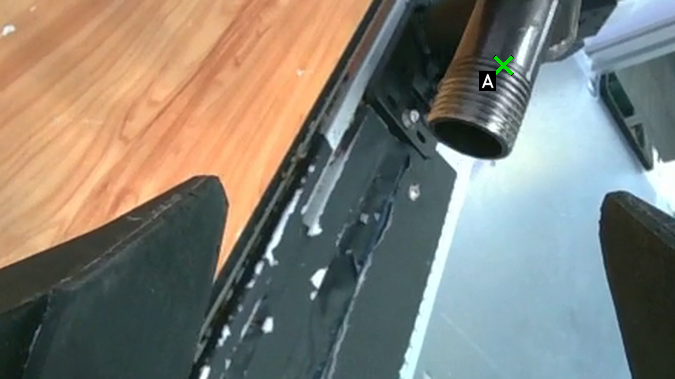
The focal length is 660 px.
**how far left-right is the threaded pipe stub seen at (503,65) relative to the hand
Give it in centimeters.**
Right: 1.9 cm

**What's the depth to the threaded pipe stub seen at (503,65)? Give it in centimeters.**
13.5 cm

